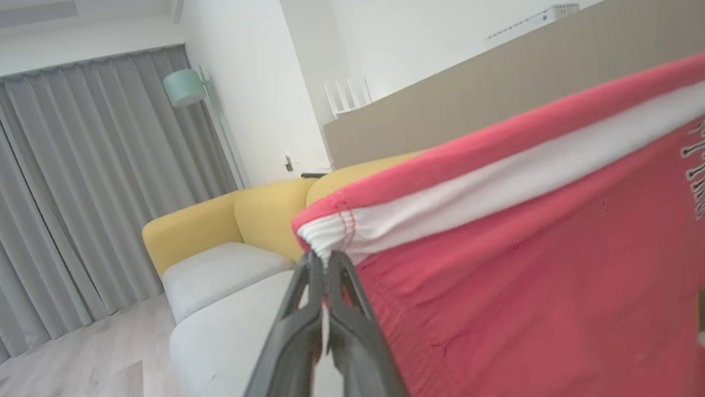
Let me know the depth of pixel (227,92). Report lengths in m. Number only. 2.71
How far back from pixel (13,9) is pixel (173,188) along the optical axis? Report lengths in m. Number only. 0.84
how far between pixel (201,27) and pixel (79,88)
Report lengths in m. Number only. 1.16
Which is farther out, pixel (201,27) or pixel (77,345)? pixel (201,27)
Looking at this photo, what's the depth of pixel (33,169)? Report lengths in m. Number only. 2.57
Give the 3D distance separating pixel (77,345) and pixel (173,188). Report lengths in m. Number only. 1.47
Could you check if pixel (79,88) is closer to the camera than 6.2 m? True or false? true
